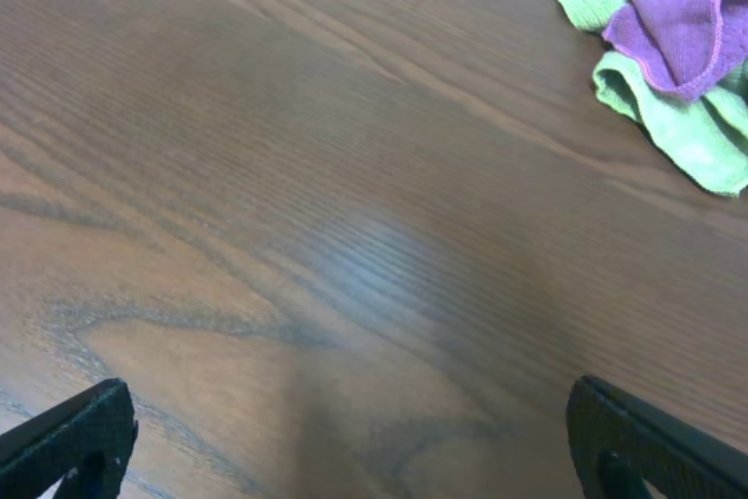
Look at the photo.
<question>Project the fingertip-to-green cloth near (722, 133) vector onto the approach axis: how long is it? (in cm) Return JSON.</question>
<answer>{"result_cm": 24.3}</answer>
<question>does the tool need to go right to center on the green cloth near (722, 133)
Return JSON.</question>
<answer>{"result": true}</answer>
<question>Would you say the purple cloth near (687, 39) is less than 20 cm from the gripper's fingertips? Return JSON.</question>
<answer>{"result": false}</answer>
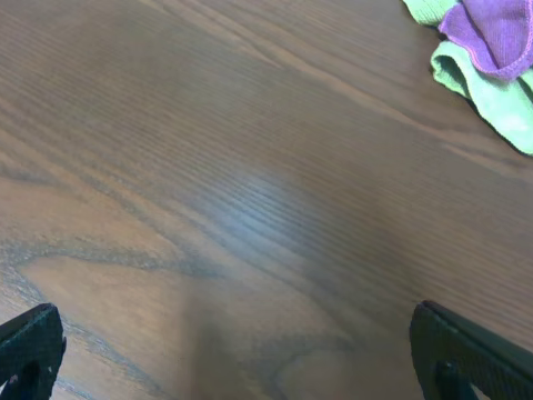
<question>Project the fingertip-to-purple cloth near (506, 31) vector onto the approach axis: how long is it? (in cm) Return JSON.</question>
<answer>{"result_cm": 25.4}</answer>
<question>does the tool need to go right to center on the purple cloth near (506, 31)
Return JSON.</question>
<answer>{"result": true}</answer>
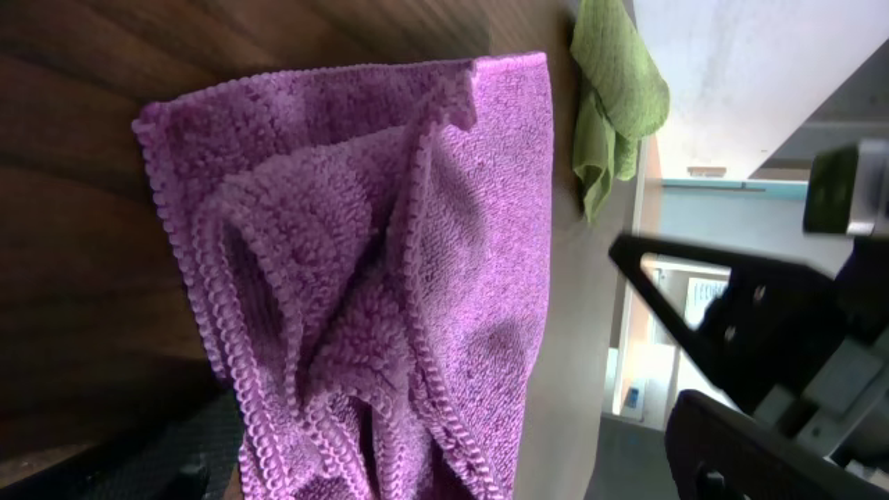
<question>Project the fingertip-to-green cloth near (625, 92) vector onto the approach axis: how long is it? (in cm) Return JSON.</question>
<answer>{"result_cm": 32.0}</answer>
<question>does the tool need to go right to center on the green cloth
Return JSON.</question>
<answer>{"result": true}</answer>
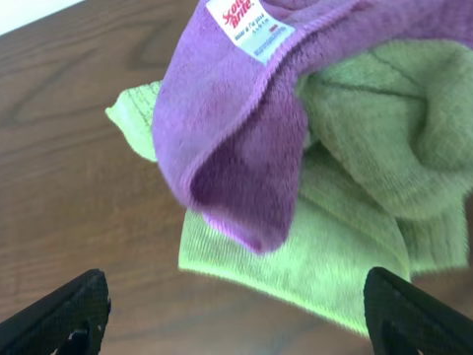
<question>Project the fingertip-to-green cloth near (413, 106) vector onto the approach axis: how long is it? (in cm) Return JSON.</question>
<answer>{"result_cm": 9.4}</answer>
<question>does the tool need to go right to center on the green cloth near (413, 106)
Return JSON.</question>
<answer>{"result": true}</answer>
